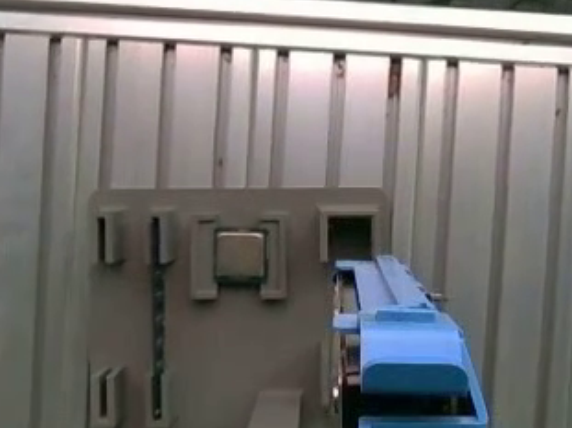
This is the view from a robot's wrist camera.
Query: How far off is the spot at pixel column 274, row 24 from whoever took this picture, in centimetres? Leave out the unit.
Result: 51.9
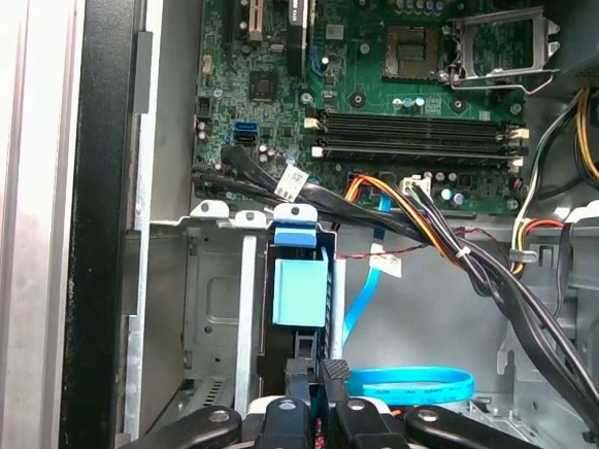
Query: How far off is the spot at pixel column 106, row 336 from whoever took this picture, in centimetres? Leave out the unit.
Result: 14.5
